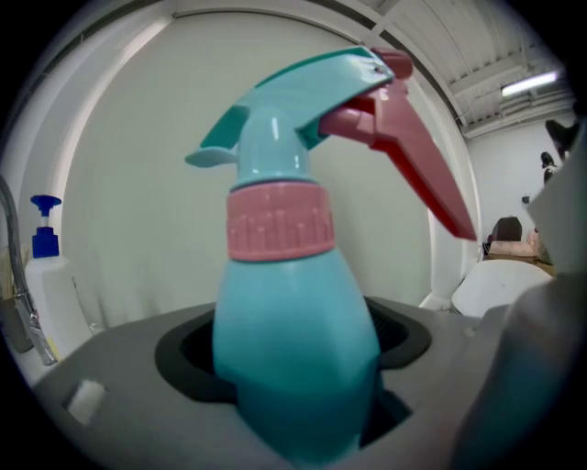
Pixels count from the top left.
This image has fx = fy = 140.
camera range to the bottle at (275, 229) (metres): 0.054
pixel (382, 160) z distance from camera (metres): 0.442
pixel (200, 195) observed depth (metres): 0.249
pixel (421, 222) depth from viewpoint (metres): 0.539
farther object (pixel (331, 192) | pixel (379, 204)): pixel (379, 204)
